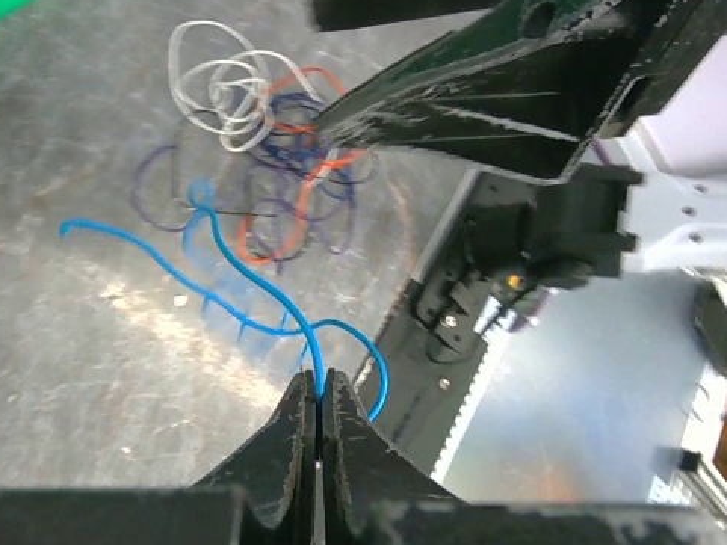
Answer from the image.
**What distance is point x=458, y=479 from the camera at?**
524 millimetres.

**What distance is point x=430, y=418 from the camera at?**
506 millimetres.

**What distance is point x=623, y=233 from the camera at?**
416 millimetres.

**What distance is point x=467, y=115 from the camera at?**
177 millimetres.

